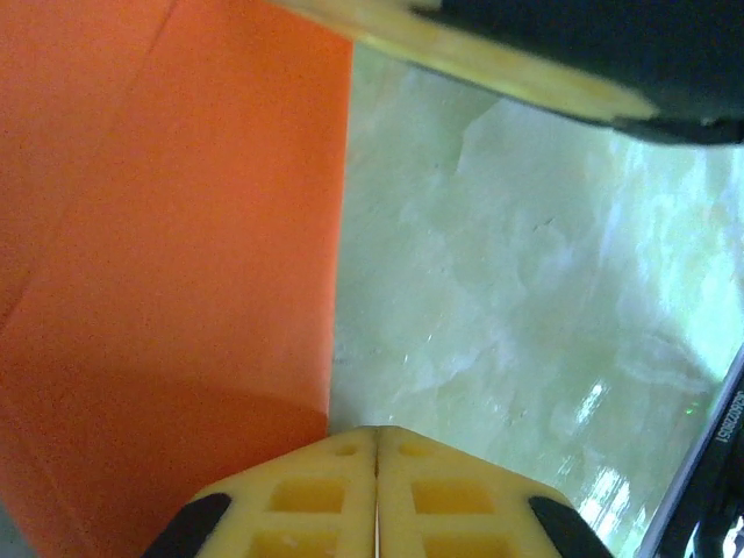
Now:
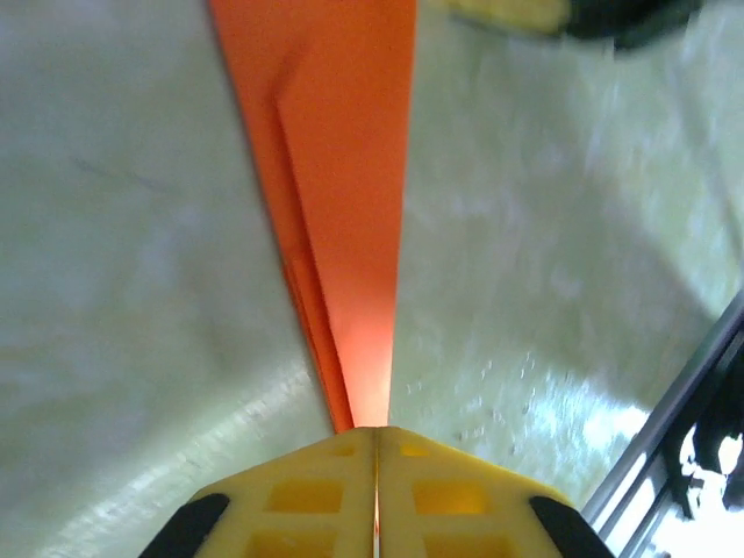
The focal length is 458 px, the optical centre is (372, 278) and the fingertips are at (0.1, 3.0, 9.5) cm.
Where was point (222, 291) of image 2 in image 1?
out of view
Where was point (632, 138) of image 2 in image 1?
[655, 203]
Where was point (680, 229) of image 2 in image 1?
[694, 296]
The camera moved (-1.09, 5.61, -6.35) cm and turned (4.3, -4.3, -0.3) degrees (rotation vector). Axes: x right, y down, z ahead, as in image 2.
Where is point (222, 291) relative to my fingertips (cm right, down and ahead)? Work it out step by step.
Match in image 1: out of view, so can't triangulate
Estimated depth ≈ 12.1 cm
Right of the camera = (x − centre x) × depth ÷ focal length = (222 − 372) × 12.1 ÷ 458 = -4.0 cm
Down from the camera = (y − centre y) × depth ÷ focal length = (291 − 278) × 12.1 ÷ 458 = 0.3 cm
From the fingertips = (right, down, depth) − fingertips = (-4.0, 0.3, 12.1) − (0.1, 3.0, 9.5) = (-4.1, -2.7, 2.6) cm
Is that point where the fingertips would close? no
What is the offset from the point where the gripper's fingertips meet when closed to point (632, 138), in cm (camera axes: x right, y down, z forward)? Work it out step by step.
Match in image 1: (655, 203)
Lens distortion: small
Without the rotation = (655, 203) rotated by (-4.3, 4.3, 0.3) degrees = (702, 237)
Disparity in y = 237 − 138 = 99 px
Pixels from centre = 237 − 278 = -41 px
Depth = (focal length × move down − pixels from centre × move ahead) ÷ disparity = (458 × 5.61 − (-41) × (-6.35)) ÷ 99 = (2569.38 − 260.35) ÷ 99 = 2309.03 ÷ 99 = 23.3 cm
Right of the camera ≈ 13.4 cm
Down from the camera ≈ -7.2 cm
From the fingertips = (right, down, depth) − fingertips = (13.4, -7.2, 23.3) − (0.1, 3.0, 9.5) = (13.3, -10.2, 13.8) cm
Is that point where the fingertips would close? no
